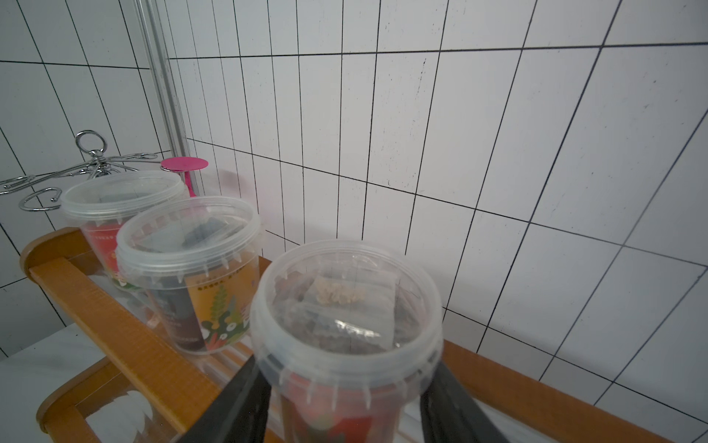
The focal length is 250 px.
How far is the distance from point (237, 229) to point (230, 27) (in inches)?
17.49

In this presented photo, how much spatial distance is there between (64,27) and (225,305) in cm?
64.5

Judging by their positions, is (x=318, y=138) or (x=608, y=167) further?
(x=318, y=138)

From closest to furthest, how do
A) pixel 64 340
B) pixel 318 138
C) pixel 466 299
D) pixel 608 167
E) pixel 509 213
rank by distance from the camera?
pixel 608 167 → pixel 509 213 → pixel 466 299 → pixel 318 138 → pixel 64 340

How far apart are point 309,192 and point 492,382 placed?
0.381 m

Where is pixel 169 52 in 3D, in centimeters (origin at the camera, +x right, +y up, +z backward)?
(-38.5, 34.8, -54.5)

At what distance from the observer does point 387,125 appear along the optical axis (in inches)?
13.25

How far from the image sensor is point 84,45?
465 mm

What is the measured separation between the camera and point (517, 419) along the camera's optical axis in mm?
119

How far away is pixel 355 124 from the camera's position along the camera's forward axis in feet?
1.185

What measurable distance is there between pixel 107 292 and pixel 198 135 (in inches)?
20.34

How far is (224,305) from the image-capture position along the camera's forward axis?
132 mm

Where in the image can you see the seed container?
(345, 325)

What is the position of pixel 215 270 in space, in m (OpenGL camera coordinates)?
(-0.062, -0.022, -0.120)

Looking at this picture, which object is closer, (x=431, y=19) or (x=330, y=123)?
(x=431, y=19)

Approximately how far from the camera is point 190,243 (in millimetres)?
129

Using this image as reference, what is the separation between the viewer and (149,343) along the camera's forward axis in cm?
14.2

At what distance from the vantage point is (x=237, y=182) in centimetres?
57.5
